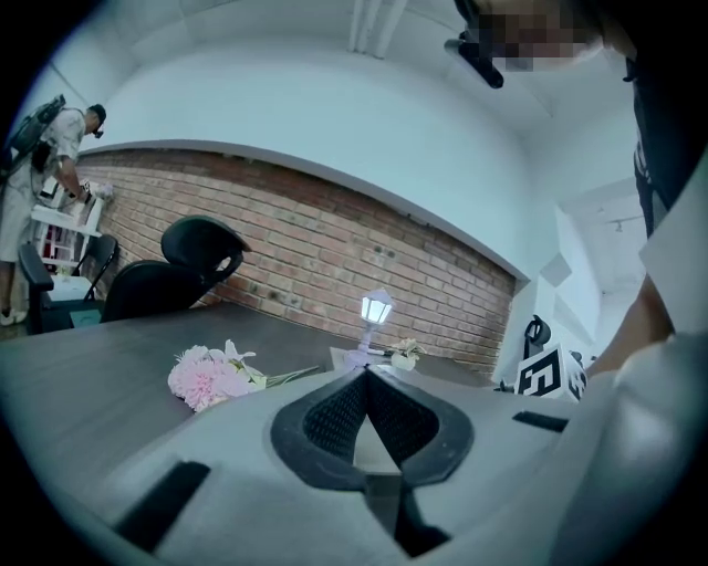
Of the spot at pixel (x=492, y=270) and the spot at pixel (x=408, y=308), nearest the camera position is the spot at pixel (x=408, y=308).
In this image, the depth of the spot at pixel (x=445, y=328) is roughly 84.3 cm.
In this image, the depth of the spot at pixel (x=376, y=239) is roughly 76.8 cm.
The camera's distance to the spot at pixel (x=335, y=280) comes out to 72.5 cm.
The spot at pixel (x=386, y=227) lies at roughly 78.0 cm from the camera.
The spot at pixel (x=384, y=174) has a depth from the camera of 64.9 cm.
